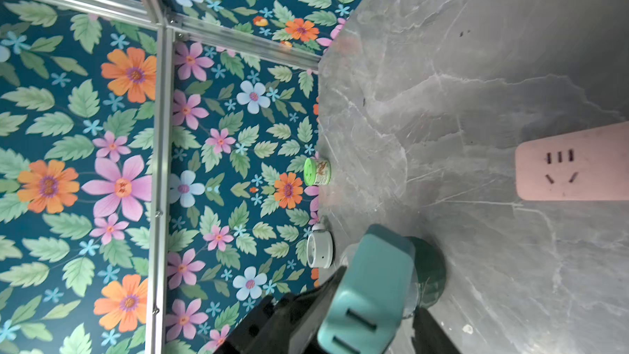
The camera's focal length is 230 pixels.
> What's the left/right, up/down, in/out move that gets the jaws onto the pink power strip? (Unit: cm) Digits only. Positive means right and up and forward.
16.1, 3.6, 7.4
